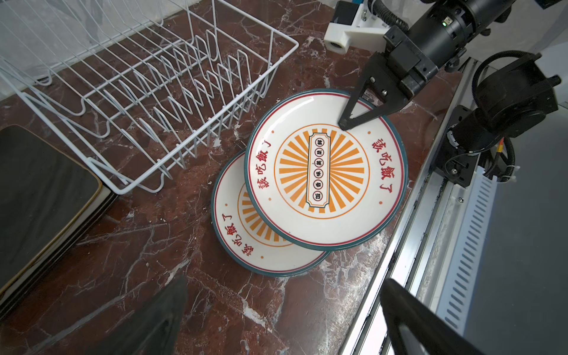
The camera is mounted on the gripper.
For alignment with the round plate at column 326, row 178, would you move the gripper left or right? Right
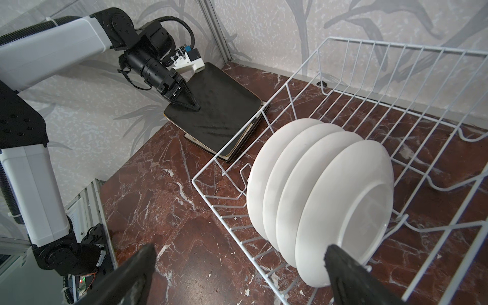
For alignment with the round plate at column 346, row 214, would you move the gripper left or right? Right
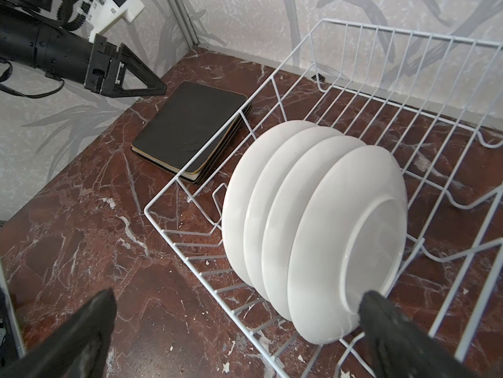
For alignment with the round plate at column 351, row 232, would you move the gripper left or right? Right
